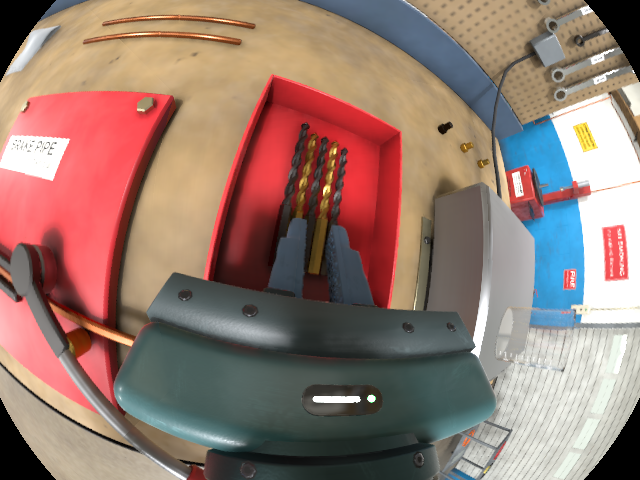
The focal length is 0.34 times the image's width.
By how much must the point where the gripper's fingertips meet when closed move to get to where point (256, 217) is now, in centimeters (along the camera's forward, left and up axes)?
(1.2, 4.8, 1.4)

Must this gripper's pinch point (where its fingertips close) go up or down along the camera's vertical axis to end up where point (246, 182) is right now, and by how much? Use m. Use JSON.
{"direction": "up", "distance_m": 0.043}

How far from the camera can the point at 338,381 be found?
0.142 feet

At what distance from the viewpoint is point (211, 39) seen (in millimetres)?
155

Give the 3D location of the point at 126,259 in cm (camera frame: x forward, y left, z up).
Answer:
(12.2, 15.4, -1.6)

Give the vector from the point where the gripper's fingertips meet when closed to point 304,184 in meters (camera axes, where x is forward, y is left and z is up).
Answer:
(0.024, 0.010, 0.043)

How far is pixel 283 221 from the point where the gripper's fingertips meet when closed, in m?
0.030

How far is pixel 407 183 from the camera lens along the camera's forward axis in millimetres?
241

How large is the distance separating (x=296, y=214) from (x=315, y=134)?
0.081m

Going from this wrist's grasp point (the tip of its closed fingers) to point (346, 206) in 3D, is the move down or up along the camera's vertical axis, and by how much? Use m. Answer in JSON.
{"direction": "up", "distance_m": 0.027}

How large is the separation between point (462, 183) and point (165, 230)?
1.335 feet

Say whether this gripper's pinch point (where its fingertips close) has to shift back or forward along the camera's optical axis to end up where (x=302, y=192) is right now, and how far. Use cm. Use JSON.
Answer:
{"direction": "forward", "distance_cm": 2.2}

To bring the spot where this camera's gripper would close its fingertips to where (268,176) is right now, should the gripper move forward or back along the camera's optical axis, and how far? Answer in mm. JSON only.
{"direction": "forward", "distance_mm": 19}

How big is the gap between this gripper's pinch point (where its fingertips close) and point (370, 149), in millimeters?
130

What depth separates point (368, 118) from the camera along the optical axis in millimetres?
183

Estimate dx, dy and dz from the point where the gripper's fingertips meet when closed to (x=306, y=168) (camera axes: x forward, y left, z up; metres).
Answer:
(0.026, 0.009, 0.058)

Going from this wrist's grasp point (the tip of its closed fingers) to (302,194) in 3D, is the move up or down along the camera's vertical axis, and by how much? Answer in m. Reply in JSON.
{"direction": "up", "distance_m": 0.034}

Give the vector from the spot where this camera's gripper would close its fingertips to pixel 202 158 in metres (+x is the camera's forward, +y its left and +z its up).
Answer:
(0.001, 0.097, 0.065)

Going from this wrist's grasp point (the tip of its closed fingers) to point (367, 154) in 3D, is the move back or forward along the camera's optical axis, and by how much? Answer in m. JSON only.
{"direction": "forward", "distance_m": 0.063}
